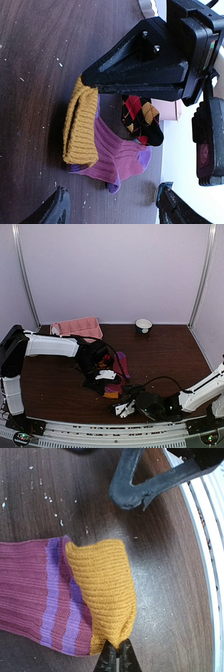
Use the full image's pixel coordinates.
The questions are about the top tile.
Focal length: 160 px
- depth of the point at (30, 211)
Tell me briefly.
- Close to 11.1 centimetres.
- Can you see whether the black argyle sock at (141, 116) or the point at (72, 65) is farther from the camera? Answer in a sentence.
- I'd go with the black argyle sock at (141, 116).
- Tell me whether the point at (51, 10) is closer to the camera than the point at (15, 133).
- no
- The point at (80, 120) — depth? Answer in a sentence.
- It's 10.7 centimetres away.
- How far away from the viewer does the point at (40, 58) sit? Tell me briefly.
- 13.4 centimetres.
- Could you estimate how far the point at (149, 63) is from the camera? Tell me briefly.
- Close to 10.5 centimetres.
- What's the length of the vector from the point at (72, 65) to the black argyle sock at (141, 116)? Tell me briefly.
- Looks like 15.2 centimetres.
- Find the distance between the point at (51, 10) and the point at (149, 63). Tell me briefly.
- Close to 12.6 centimetres.
